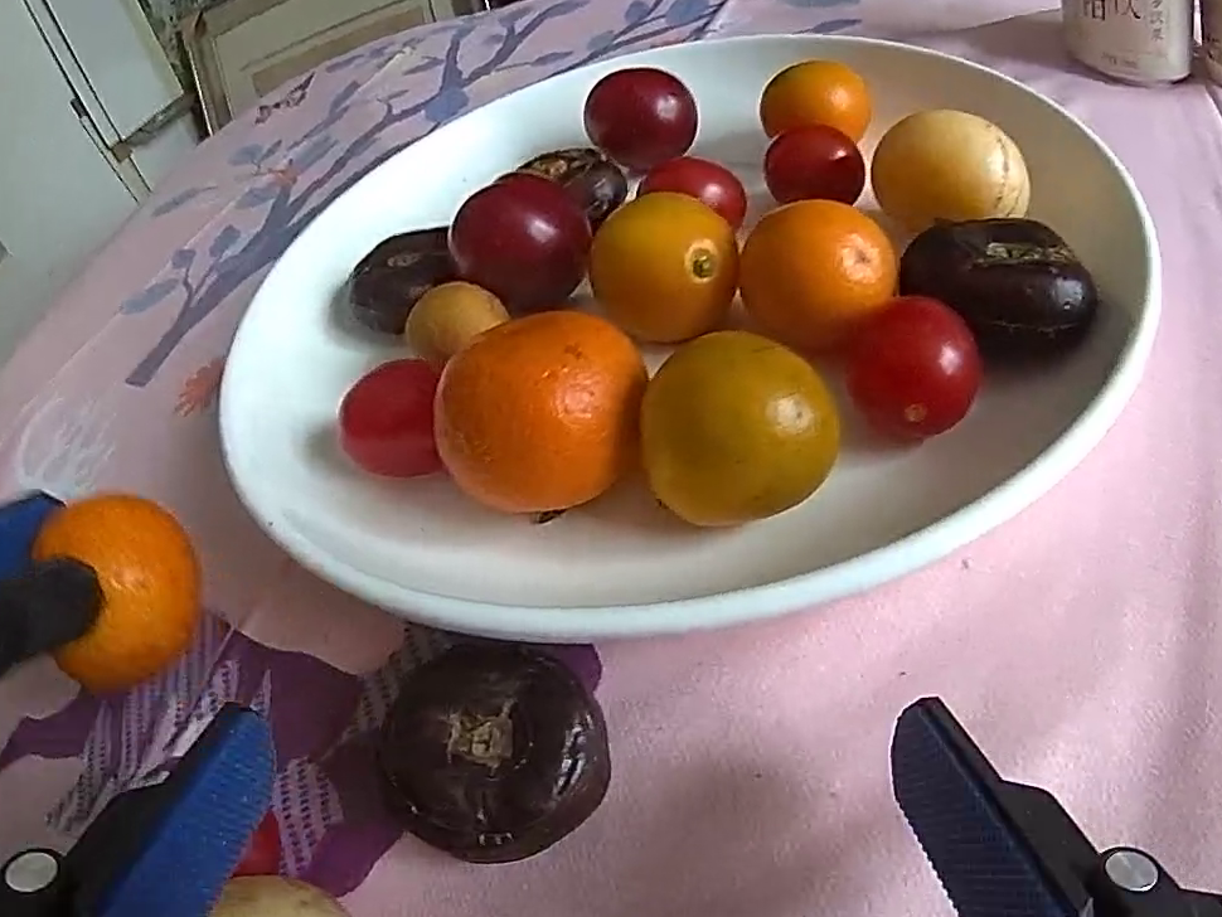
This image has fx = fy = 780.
The distance between the lens and the big orange at <534, 408> is 5.7 in.
The dark purple round fruit at <520, 237> sits 7.8 in from the camera.
The dark purple round fruit at <520, 237> lies at a distance from the white plate at <619, 567> of about 3.8 in.
To grasp the big orange at <534, 408>, the gripper must open about 1.6 in.
In camera coordinates, the white plate has a depth of 6.1 in.
